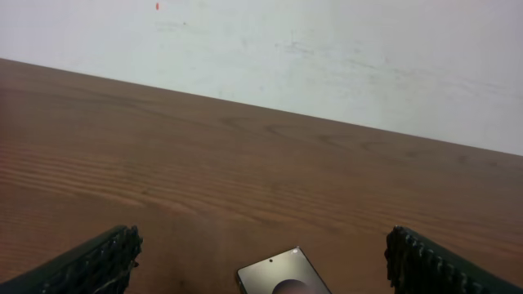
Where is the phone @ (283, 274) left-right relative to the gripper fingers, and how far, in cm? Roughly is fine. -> 2 centimeters to the right
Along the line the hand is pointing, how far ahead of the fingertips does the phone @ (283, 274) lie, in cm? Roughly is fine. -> 11 centimeters
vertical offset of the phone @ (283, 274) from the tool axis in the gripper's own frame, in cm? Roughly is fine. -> 16 centimeters down
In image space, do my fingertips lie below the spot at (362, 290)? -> no
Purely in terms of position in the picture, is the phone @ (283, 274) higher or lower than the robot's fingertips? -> lower
